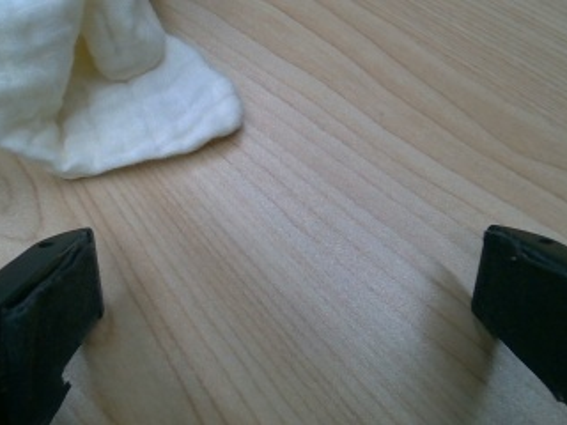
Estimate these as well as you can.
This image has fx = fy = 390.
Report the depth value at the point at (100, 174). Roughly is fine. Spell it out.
eleven centimetres
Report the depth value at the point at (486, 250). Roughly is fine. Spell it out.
eight centimetres
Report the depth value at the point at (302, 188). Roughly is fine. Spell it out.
eleven centimetres
